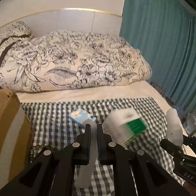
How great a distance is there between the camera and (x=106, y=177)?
0.522 ft

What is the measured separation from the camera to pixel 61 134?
0.777 feet

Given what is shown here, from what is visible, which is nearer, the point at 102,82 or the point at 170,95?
the point at 102,82

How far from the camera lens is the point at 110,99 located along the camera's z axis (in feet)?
1.250

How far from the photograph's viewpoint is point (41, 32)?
73.1 cm

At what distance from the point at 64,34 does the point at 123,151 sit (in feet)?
2.222

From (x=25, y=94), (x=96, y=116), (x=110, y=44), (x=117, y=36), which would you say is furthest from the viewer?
(x=117, y=36)

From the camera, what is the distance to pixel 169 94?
1.784m

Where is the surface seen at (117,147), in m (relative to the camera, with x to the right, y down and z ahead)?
(0.018, 0.042, 0.071)

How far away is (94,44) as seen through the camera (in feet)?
1.840

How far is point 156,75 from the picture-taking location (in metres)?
1.495

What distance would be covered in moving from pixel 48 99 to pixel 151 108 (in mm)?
449

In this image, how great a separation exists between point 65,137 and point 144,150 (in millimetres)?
240

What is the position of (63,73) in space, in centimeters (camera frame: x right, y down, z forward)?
(-14.1, -10.4, 36.0)

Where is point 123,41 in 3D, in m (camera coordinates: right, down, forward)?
(0.203, -0.446, 0.617)

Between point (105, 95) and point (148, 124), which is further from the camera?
point (105, 95)

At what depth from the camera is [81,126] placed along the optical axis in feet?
0.868

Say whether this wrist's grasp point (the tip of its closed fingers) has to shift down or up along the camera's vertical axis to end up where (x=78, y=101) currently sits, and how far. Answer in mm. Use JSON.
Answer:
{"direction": "up", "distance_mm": 28}

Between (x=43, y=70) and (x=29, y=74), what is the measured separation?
63mm

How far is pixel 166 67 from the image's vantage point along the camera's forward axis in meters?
1.386

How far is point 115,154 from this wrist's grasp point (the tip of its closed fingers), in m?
0.069

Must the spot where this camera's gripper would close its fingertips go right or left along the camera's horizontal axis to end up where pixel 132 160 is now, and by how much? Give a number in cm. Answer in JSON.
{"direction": "right", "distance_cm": 3.7}

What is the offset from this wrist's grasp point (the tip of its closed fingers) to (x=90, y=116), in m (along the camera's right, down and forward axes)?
(-0.015, 0.016, 0.159)

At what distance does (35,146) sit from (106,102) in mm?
284

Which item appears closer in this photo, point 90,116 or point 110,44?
point 90,116

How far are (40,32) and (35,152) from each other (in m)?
1.181

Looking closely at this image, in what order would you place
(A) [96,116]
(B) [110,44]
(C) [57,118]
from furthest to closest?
1. (B) [110,44]
2. (A) [96,116]
3. (C) [57,118]
